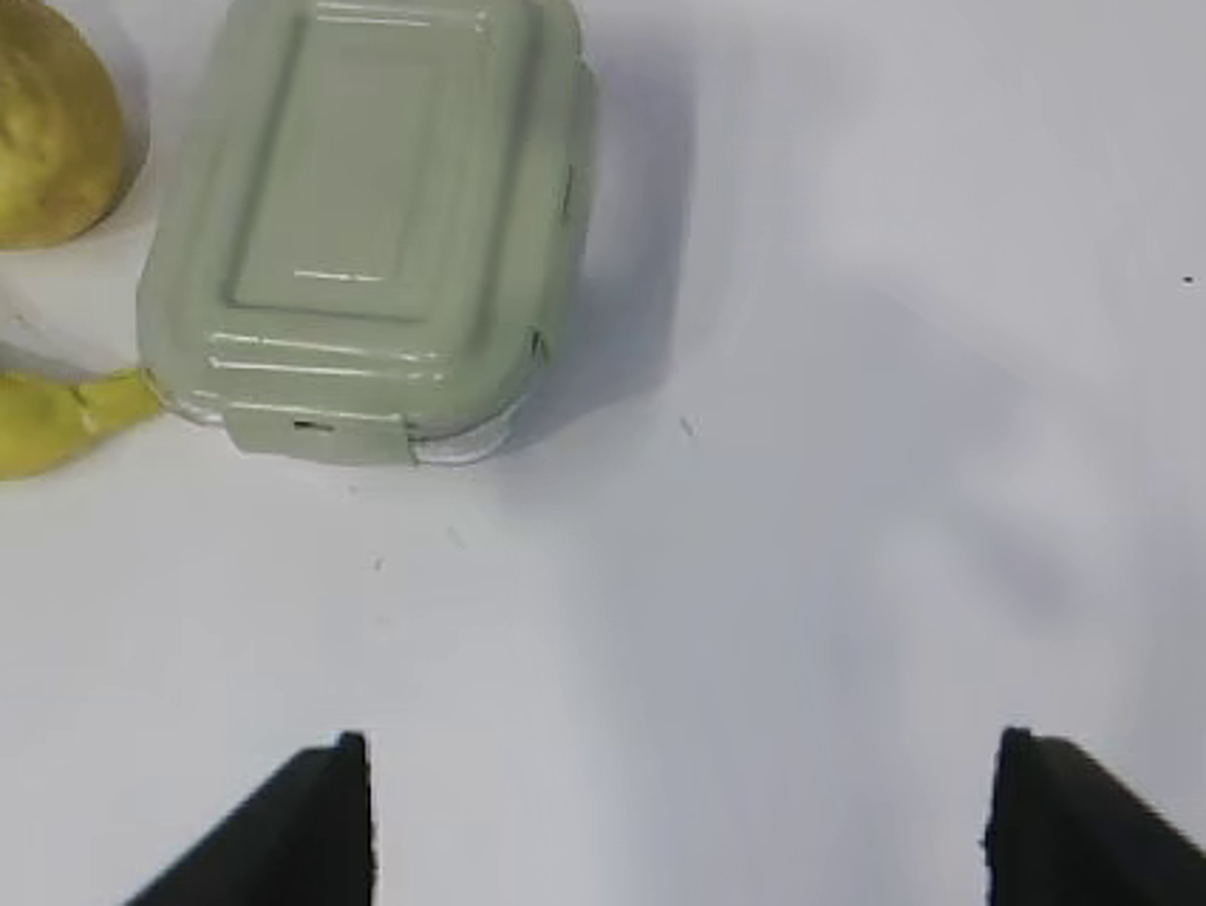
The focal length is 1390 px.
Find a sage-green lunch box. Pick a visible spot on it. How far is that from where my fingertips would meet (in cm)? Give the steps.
Where the fingertips would meet: pixel (672, 833), depth ≈ 12.1 cm
Sage-green lunch box: pixel (360, 270), depth ≈ 34.3 cm
Ahead = object depth - fingertip depth = 34.3 - 12.1 = 22.2 cm
Right of the fingertips ≈ -7.9 cm
Down from the fingertips ≈ -9.3 cm
Distance = √(ahead² + right² + down²) = √(22.2² + (-7.9)² + (-9.3)²) = 25.3 cm
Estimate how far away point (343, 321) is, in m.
0.337
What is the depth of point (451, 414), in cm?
33.2
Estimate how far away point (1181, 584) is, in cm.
37.1
